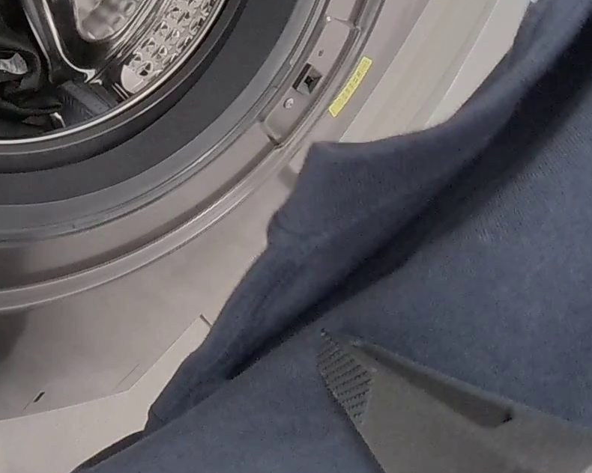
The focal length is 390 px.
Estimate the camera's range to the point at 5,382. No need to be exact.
Roughly 0.28 metres.

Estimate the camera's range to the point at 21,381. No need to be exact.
Roughly 0.29 metres.

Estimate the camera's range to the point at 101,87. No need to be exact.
Roughly 0.42 metres.

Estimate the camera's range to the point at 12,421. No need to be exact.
Roughly 0.35 metres.

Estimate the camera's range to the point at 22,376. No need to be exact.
Roughly 0.29 metres.

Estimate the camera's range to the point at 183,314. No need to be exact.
Roughly 0.40 metres.

